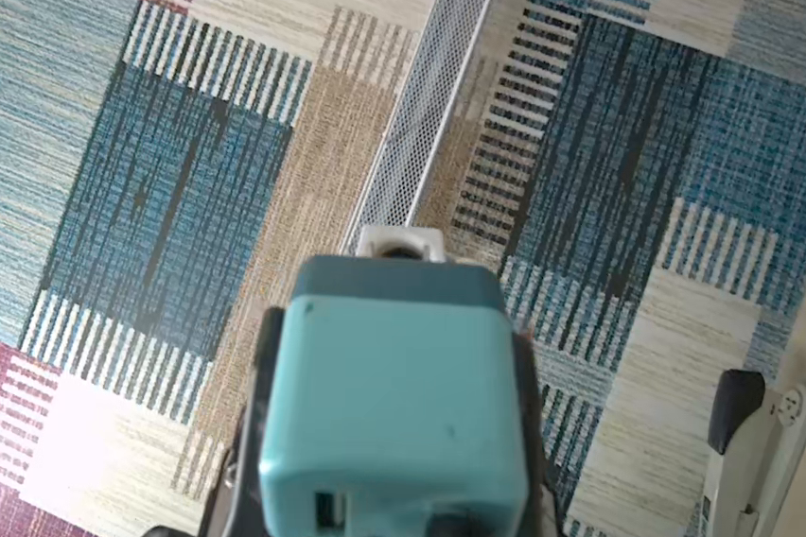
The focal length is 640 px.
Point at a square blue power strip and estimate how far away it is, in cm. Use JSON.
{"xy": [392, 428], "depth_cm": 9.2}
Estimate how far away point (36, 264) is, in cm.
72.0
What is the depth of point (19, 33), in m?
0.733
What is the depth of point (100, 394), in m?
0.705
